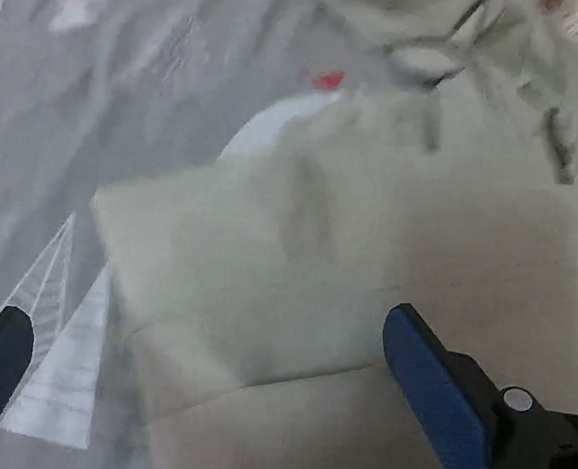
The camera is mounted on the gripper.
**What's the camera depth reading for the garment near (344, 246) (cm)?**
Around 17 cm.

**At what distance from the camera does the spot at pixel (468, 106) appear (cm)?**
I'd estimate 24 cm.

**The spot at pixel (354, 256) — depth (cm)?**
16 cm or so.

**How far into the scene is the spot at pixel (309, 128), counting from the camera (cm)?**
Approximately 20 cm.

